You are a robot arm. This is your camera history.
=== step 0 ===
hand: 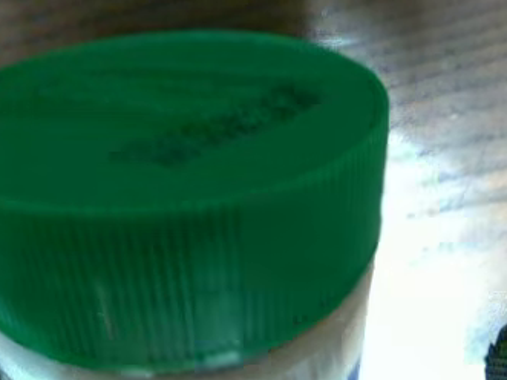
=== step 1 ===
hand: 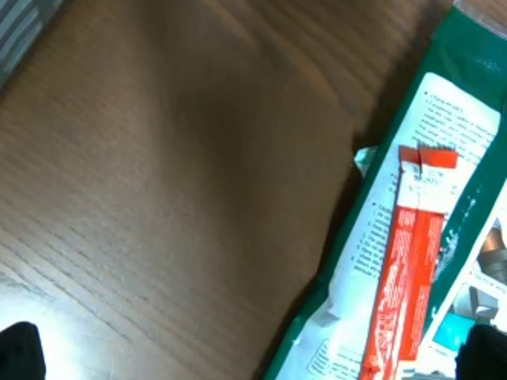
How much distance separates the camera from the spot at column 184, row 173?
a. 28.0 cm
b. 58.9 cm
a.
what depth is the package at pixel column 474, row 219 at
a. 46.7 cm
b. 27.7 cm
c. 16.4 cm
b.
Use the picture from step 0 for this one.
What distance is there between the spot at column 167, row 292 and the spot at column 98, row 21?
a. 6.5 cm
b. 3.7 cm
a.
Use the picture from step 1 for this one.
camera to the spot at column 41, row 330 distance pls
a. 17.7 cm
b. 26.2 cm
b.
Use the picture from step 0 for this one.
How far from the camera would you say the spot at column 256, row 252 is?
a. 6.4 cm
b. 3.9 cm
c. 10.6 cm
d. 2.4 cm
a.
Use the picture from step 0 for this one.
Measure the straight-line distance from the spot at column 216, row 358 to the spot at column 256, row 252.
1.5 cm
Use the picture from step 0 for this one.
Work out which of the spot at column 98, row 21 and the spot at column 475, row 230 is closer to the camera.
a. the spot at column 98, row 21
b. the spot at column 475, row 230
a.
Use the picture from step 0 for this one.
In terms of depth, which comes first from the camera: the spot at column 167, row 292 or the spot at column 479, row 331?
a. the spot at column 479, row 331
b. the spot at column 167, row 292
b.
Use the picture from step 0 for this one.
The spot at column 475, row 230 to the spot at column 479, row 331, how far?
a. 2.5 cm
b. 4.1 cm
b.
